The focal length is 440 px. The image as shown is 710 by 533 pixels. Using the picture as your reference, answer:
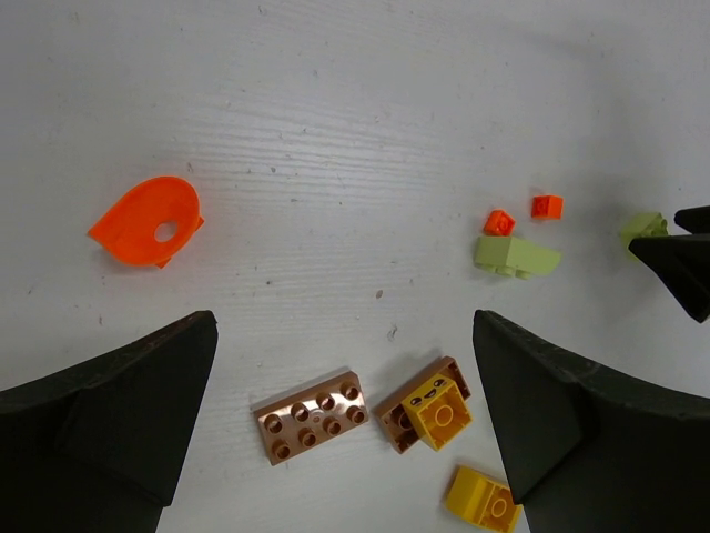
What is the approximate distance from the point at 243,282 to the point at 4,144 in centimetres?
12.2

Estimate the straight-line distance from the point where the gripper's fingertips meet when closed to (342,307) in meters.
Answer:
0.12

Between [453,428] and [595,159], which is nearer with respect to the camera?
[453,428]

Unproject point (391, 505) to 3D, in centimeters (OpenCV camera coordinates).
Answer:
(2.2, 15.6, 28.9)

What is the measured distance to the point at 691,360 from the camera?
1.404 ft

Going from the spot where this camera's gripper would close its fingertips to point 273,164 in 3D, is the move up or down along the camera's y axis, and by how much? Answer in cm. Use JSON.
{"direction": "up", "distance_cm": 7.6}

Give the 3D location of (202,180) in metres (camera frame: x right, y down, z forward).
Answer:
(-0.081, -0.048, 0.226)

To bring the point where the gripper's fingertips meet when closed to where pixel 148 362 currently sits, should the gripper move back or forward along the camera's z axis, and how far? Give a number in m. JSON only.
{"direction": "back", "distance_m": 0.045}

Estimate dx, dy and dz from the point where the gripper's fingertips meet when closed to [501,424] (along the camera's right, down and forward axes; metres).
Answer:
(0.046, 0.027, -0.028)

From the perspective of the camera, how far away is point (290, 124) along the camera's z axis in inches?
9.58

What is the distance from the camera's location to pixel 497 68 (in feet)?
0.99

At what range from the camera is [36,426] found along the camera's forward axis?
0.07 metres

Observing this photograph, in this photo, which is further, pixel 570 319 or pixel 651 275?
pixel 651 275

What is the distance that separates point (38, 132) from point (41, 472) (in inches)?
7.22

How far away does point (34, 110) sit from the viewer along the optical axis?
0.636 ft

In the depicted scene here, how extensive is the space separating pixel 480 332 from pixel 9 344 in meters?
0.21

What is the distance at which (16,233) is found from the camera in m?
0.19

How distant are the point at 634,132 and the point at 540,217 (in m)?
0.14

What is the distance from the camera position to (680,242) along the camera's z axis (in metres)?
0.31

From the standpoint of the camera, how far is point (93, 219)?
207 mm

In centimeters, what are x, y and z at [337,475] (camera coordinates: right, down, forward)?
(-1.3, 12.7, 27.1)

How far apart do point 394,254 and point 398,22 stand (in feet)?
0.47

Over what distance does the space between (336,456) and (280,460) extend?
1.67 inches

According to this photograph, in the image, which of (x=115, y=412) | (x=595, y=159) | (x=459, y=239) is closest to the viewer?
(x=115, y=412)

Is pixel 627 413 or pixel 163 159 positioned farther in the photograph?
pixel 163 159

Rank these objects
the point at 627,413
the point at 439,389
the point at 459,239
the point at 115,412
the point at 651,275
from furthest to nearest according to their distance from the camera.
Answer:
1. the point at 651,275
2. the point at 459,239
3. the point at 439,389
4. the point at 115,412
5. the point at 627,413

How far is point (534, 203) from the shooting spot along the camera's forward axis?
324 mm
